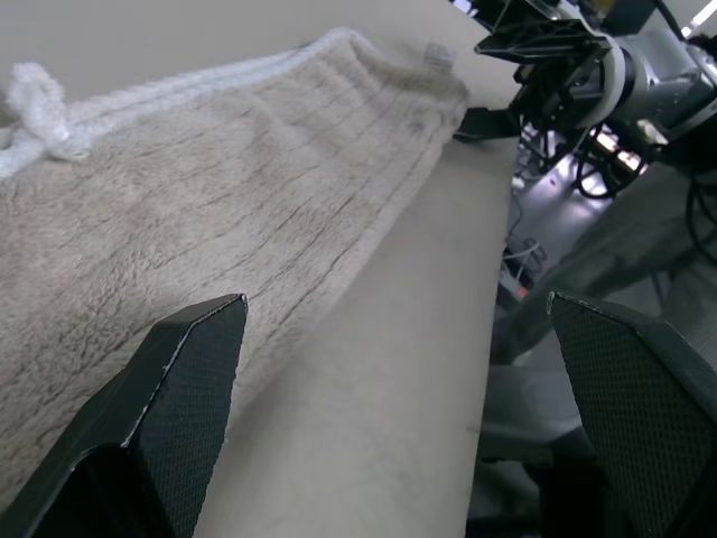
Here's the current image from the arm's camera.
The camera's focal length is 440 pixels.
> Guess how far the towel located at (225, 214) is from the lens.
roughly 15.4 centimeters
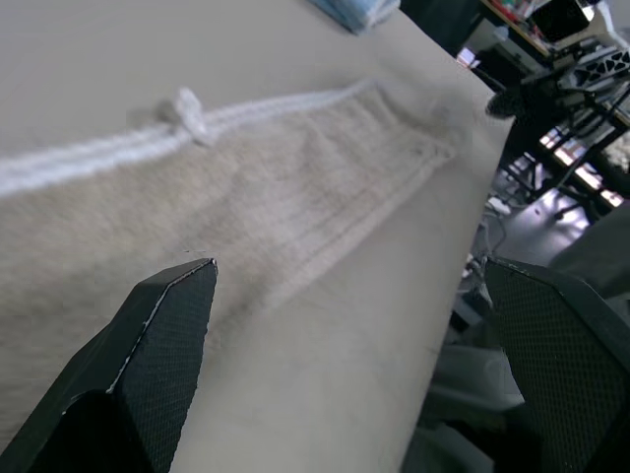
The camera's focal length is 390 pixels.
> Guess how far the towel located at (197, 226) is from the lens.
roughly 16.9 centimeters
